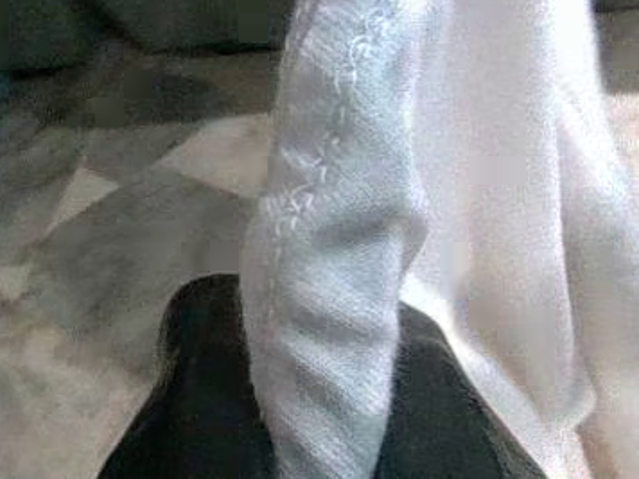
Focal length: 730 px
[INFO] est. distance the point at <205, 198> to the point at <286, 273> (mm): 955
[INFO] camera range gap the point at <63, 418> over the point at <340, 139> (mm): 828
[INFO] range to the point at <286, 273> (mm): 60
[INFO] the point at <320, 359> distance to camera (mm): 59
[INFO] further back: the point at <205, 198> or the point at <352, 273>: point at <205, 198>
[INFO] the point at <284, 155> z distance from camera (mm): 63
